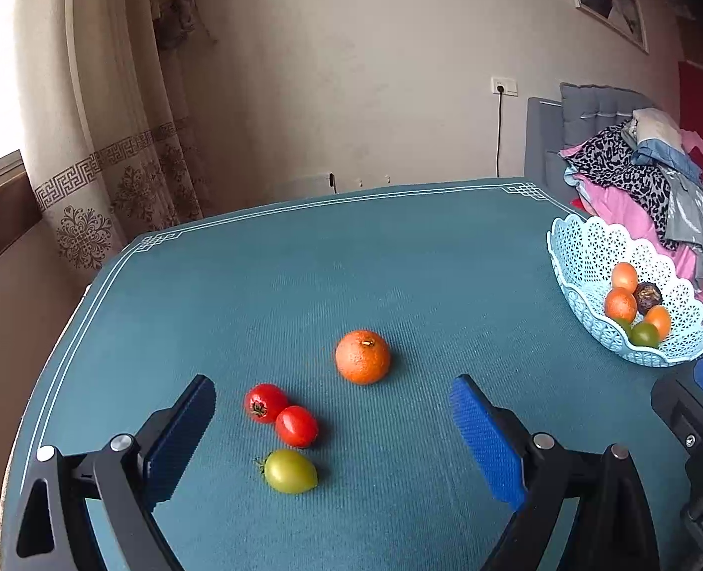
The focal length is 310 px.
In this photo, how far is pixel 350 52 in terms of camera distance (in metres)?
1.06

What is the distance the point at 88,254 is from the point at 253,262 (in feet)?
1.38

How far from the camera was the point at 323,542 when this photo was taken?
0.425 feet

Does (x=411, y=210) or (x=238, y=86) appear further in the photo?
(x=238, y=86)

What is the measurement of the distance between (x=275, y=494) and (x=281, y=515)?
0.01m

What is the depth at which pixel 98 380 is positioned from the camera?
0.21 m

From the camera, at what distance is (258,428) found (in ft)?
0.62

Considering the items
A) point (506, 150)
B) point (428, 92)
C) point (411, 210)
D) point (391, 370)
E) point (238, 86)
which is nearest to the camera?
point (391, 370)

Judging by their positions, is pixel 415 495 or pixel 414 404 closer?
pixel 415 495

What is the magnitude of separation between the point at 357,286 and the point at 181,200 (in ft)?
3.02

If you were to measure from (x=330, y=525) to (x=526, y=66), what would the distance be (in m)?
1.94

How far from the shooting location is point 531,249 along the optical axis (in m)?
0.34

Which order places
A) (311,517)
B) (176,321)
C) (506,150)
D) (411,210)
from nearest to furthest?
(311,517), (176,321), (411,210), (506,150)

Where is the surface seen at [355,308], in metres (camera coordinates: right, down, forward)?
(0.004, 0.021, 0.280)

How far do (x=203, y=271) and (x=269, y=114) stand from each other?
1.13 meters

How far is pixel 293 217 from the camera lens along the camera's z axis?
0.44 m

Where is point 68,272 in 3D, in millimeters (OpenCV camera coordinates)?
(-580, -34, 430)

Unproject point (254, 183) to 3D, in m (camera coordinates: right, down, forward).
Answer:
(-0.454, -0.485, 1.348)

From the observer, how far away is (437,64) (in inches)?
44.80

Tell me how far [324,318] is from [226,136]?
4.165 ft

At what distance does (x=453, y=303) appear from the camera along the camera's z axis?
0.906ft

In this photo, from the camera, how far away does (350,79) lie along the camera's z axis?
45.05 inches

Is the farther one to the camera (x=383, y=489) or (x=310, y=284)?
(x=310, y=284)
